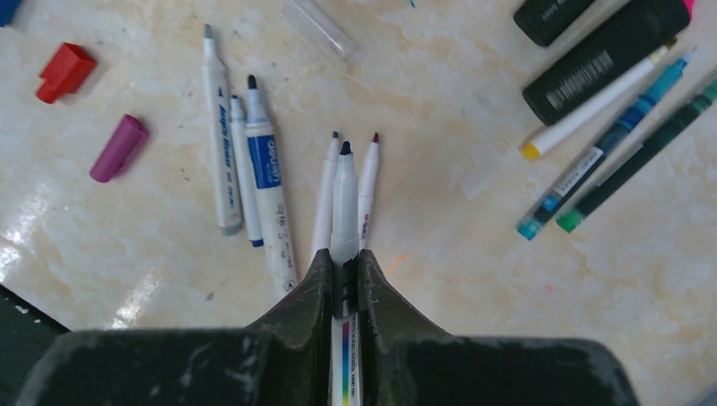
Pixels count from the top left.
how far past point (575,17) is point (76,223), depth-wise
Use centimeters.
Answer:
4.9
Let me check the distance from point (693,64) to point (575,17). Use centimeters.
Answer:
7.1
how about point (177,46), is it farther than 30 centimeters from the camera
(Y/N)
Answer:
N
